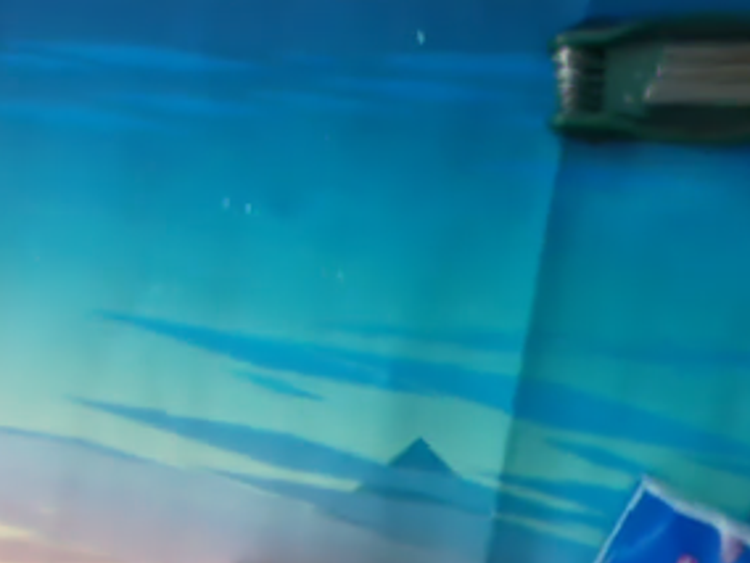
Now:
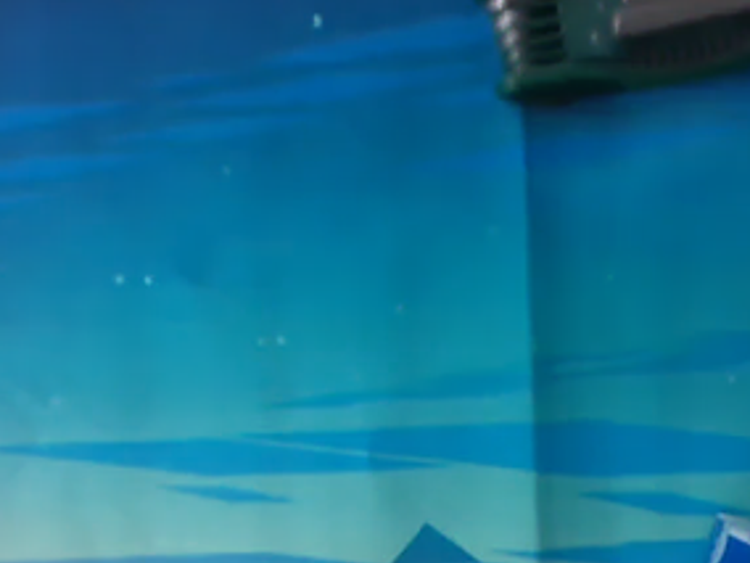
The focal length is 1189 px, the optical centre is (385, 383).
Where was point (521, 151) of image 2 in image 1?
[553, 169]
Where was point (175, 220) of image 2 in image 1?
[278, 166]
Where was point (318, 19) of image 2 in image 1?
[421, 37]
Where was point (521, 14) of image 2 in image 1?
[578, 70]
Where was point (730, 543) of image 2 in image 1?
[644, 494]
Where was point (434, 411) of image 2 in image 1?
[445, 353]
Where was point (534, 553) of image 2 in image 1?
[497, 476]
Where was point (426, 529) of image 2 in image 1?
[419, 442]
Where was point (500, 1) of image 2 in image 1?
[564, 56]
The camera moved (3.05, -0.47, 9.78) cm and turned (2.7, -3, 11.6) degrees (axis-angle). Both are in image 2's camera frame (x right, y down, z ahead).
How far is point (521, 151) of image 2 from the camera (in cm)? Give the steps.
In image 1: (553, 169)
Lens distortion: small
Without the rotation = (553, 169) rotated by (-2.7, 3, -11.6) degrees = (574, 189)
Shift in x = 574 − 521 = 53 px
Pixels from centre = 574 − 385 = 189 px
Depth = (focal length × move right − pixels from centre × move ahead) / shift = (1189 × 3.05 − 189 × 9.78) / 53 = (3626.45 − 1848.42) / 53 = 1778.03 / 53 = 33.5 cm
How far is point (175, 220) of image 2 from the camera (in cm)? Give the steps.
In image 1: (278, 166)
Lens distortion: small
Without the rotation = (278, 166) rotated by (-2.7, 3, -11.6) degrees = (305, 243)
Shift in x = 305 − 175 = 130 px
Pixels from centre = 305 − 385 = -80 px
Depth = (focal length × move right − pixels from centre × move ahead) / shift = (1189 × 3.05 − (-80) × 9.78) / 130 = (3626.45 − (-782.4)) / 130 = 4408.85 / 130 = 33.9 cm
